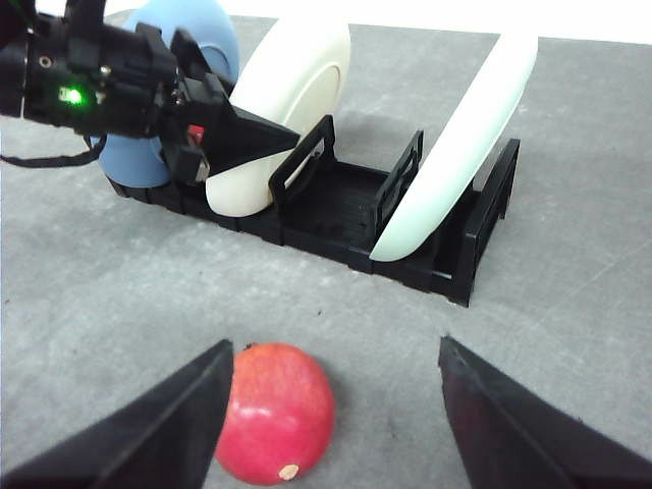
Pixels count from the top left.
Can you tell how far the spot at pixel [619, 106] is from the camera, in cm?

Roughly 50.7 centimeters

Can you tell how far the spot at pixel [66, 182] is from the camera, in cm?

Roughly 54.7 centimeters

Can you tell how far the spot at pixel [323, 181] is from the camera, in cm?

Roughly 47.3 centimeters

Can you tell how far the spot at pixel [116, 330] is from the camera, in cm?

Roughly 38.8 centimeters

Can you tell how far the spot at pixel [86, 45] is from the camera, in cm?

Roughly 25.7 centimeters

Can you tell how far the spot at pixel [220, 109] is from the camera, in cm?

Roughly 29.7 centimeters

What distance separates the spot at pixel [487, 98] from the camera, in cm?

Roughly 24.5 centimeters

